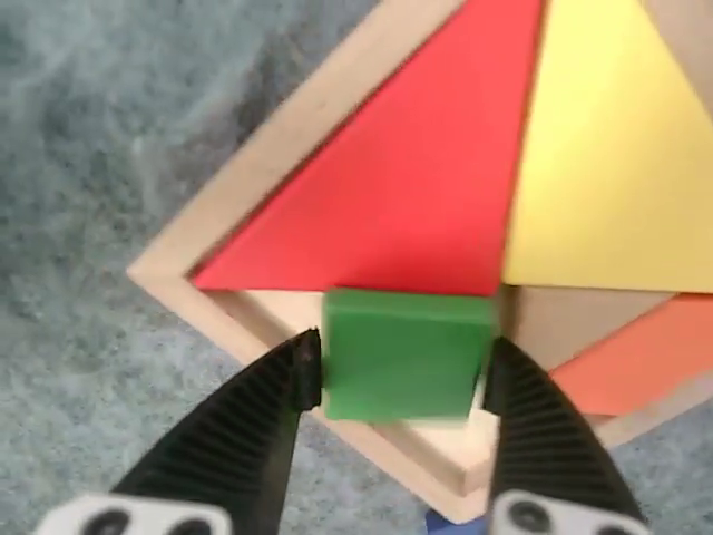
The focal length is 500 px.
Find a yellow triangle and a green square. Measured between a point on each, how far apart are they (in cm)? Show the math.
Yellow triangle: at (591, 166), depth ≈ 10.3 cm
Green square: at (401, 356), depth ≈ 11.8 cm
Offset across the image ≈ 5.5 cm
Depth offset = 11.8 − 10.3 = 1.5 cm
Straight-line distance = √(offset across the image² + depth offset²) = √(5.5² + 1.5²) = 5.7 cm
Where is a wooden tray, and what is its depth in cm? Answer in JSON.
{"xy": [287, 128], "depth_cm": 10.4}
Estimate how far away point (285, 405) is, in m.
0.101
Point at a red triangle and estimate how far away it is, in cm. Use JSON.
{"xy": [401, 188], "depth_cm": 10.7}
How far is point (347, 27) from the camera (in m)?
0.101
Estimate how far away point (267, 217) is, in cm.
11.3
